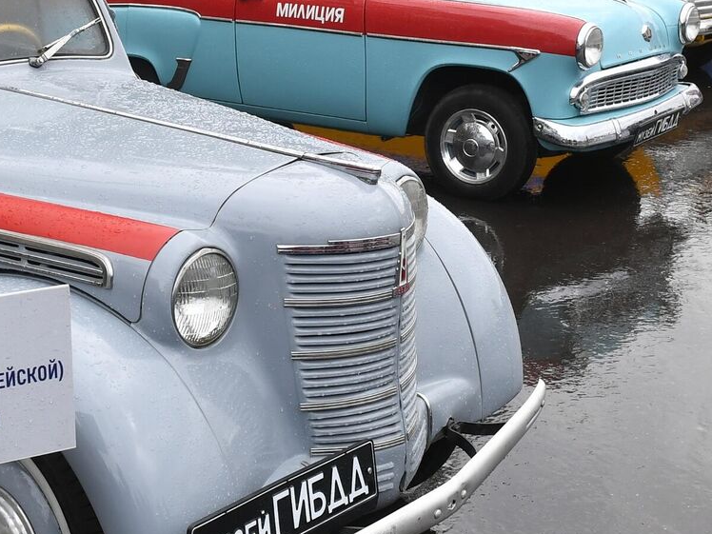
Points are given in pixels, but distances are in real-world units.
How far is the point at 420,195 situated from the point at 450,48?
15.2ft

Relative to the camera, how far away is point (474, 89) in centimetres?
853

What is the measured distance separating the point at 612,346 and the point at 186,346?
3.34 meters

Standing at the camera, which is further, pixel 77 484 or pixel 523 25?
pixel 523 25

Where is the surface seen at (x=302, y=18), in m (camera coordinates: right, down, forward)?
(-0.35, -1.62, 8.76)

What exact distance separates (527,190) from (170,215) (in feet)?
19.1

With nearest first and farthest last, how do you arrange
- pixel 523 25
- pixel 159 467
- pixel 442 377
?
pixel 159 467 → pixel 442 377 → pixel 523 25

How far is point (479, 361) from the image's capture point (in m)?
4.33

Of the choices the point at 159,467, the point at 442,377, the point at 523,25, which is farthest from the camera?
the point at 523,25

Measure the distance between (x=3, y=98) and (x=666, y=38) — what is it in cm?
613

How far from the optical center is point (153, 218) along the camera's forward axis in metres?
3.52

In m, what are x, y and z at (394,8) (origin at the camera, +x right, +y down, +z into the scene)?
(0.24, -1.64, 8.52)

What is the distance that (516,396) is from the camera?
4.48 metres

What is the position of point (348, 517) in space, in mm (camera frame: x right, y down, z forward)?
(-22, 655, 3645)

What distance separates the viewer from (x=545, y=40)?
824 centimetres

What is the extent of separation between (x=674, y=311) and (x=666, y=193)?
8.13 ft

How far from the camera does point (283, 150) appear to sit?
383 cm

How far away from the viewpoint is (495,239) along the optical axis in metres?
7.94

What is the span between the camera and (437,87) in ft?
28.6

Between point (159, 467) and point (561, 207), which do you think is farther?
point (561, 207)

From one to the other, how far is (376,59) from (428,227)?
4.27m

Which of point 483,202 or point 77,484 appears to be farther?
point 483,202

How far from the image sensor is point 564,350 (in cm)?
630
